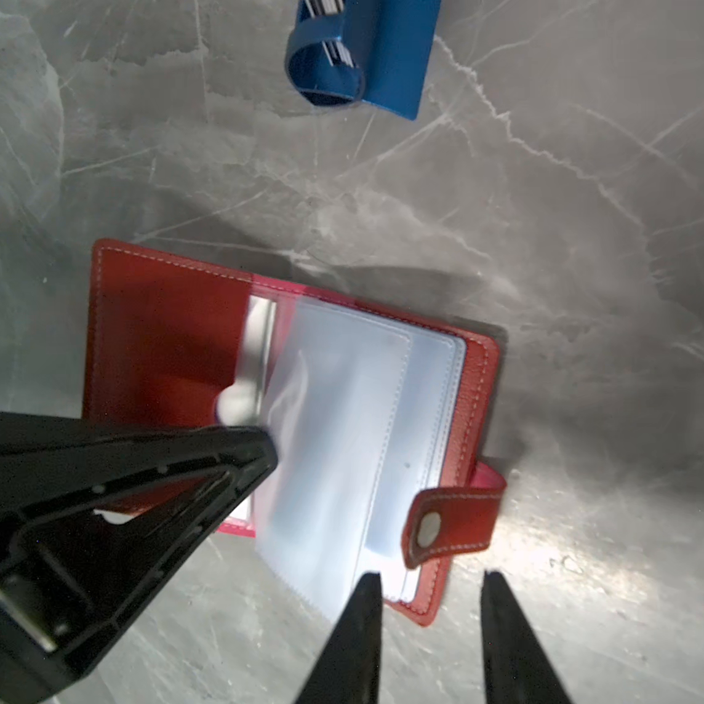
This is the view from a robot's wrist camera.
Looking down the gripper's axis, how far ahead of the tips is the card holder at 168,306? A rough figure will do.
9 centimetres.
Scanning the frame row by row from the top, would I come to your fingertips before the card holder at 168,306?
No.
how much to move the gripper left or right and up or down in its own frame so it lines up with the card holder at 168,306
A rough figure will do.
Left 9 centimetres, up 4 centimetres.
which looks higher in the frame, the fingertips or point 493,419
Point 493,419.
